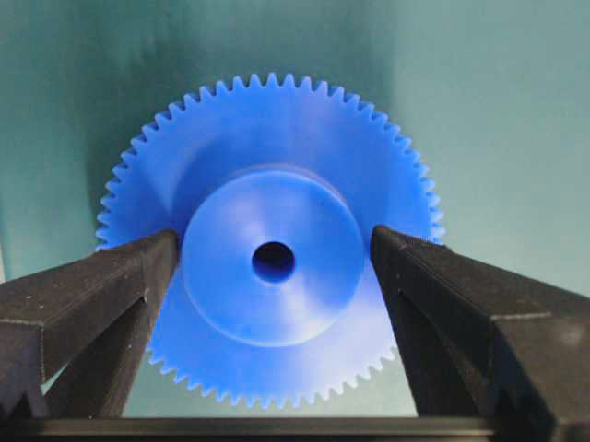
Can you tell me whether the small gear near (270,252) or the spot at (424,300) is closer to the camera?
spot at (424,300)
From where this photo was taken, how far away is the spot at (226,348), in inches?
6.5
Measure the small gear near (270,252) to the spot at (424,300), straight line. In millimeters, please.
54
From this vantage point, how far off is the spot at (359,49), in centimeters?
17.2
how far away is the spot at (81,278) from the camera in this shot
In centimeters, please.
11.5
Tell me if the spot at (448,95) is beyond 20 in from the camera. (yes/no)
no
